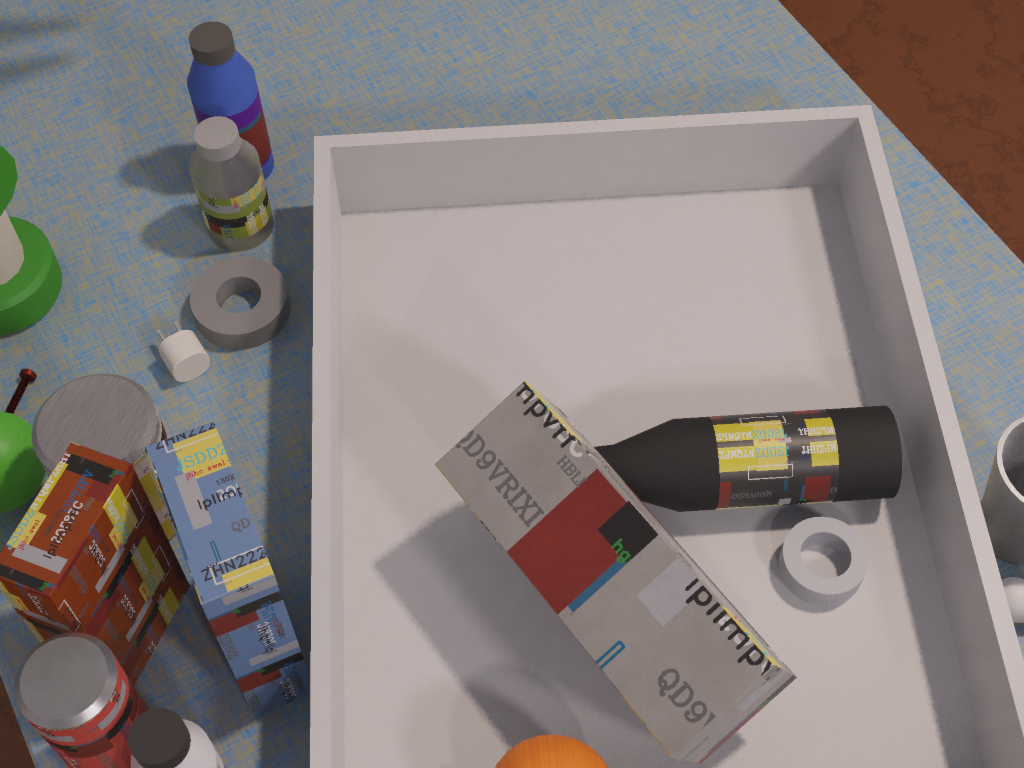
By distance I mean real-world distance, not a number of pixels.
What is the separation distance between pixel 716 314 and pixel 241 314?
33.6 centimetres

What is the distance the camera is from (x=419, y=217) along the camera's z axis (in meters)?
1.066

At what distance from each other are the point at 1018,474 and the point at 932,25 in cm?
174.7

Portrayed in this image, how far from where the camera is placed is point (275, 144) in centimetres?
111.0

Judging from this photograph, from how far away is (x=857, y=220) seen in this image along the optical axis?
1.039 m

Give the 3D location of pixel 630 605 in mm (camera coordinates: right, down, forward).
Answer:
(65, 121, 781)

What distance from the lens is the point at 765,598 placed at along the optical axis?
90.0 cm

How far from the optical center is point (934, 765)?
84.3 cm

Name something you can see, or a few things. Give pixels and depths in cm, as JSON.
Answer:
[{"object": "box", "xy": [230, 567], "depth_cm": 73.0}, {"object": "can", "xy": [79, 700], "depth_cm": 73.1}]

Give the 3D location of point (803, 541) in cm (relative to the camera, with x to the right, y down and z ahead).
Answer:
(18.4, 9.9, 90.0)

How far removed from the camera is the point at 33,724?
2.399 ft

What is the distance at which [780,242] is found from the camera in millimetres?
1051

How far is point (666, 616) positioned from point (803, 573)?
152mm

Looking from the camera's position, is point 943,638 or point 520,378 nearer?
point 943,638

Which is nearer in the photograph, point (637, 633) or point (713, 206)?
point (637, 633)

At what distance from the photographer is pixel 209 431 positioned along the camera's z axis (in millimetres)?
773

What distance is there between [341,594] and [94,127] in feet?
1.515

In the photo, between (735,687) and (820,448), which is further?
(820,448)
